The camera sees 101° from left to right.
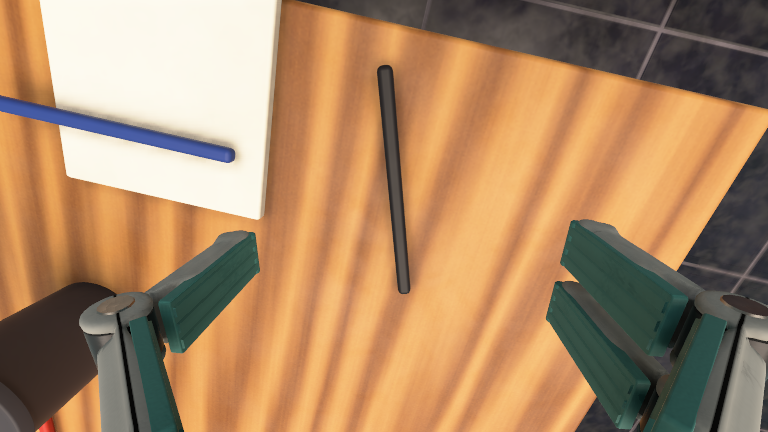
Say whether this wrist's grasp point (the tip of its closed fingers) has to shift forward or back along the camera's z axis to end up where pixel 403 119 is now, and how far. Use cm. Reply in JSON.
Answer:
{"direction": "forward", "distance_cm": 10.2}

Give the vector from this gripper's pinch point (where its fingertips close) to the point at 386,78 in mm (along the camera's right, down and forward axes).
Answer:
(-6, -110, 84)

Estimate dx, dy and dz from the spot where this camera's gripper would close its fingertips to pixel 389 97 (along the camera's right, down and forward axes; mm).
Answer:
(-4, -99, 88)

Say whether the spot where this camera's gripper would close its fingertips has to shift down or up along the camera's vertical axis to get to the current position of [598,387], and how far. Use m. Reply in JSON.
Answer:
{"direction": "down", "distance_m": 0.033}

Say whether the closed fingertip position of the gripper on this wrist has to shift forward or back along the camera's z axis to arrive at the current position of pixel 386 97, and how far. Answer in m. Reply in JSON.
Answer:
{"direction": "forward", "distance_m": 0.088}

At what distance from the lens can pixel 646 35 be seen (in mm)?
829

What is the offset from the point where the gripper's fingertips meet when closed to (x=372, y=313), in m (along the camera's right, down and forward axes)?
(-0.018, 0.072, 0.164)

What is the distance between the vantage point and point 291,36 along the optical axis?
0.715 feet

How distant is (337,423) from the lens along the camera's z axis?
13.70 inches

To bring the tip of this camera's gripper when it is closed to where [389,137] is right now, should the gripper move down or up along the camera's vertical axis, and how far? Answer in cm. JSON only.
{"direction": "up", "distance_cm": 7.4}

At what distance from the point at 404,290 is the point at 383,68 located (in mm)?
172

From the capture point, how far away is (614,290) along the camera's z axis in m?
0.091

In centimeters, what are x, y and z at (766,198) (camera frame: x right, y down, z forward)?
(114.2, -5.2, 94.9)

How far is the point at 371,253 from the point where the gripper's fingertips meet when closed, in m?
0.145

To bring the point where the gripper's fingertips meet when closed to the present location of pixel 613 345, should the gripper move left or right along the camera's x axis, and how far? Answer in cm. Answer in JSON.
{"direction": "right", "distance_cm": 6.0}

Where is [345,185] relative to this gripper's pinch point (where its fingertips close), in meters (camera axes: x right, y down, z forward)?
(-0.038, -0.042, 0.123)

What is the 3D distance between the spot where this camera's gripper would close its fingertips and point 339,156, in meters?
0.139

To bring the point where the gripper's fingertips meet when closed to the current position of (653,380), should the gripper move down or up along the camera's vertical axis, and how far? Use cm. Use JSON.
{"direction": "down", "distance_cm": 2.6}
